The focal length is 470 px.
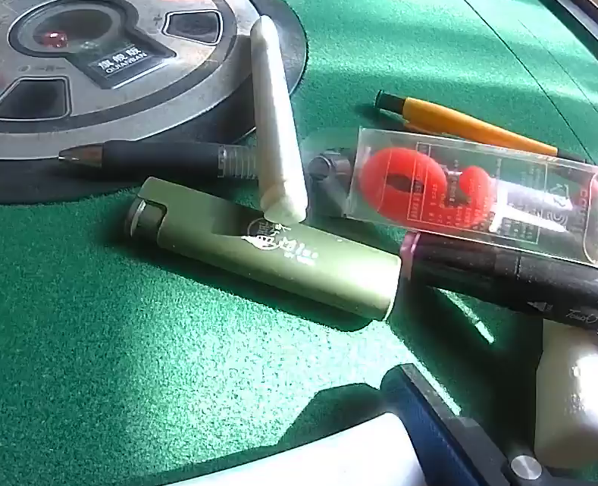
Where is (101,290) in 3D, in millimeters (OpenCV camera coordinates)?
(-55, 14, 122)

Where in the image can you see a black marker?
(595, 296)

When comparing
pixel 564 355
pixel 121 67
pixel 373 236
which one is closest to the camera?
pixel 564 355

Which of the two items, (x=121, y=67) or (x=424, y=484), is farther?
(x=121, y=67)

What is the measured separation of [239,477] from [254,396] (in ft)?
0.12

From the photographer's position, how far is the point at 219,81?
0.605 feet

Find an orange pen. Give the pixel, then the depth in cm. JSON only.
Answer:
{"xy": [466, 125], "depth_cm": 17.5}

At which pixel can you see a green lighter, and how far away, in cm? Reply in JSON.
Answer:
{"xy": [269, 258], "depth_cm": 12.6}

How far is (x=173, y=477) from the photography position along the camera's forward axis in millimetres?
98

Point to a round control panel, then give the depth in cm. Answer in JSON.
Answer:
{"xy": [72, 64], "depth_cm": 17.6}

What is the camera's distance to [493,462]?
76 millimetres

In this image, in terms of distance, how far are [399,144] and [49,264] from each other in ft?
0.37

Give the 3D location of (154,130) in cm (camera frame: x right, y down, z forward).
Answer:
(-5.2, -4.1, 16.1)

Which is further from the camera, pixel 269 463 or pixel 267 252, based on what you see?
pixel 267 252

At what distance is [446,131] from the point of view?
179 mm

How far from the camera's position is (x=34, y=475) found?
8.9 cm

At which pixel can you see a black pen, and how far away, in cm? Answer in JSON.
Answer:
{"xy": [155, 159], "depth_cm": 14.3}

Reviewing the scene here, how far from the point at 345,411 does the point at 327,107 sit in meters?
0.12

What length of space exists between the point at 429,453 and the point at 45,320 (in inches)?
4.06

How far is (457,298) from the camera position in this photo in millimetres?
146

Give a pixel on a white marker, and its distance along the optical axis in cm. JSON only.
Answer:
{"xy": [278, 121], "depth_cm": 14.1}

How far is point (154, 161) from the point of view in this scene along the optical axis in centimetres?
14.3

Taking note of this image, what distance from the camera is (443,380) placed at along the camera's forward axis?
12.9 centimetres
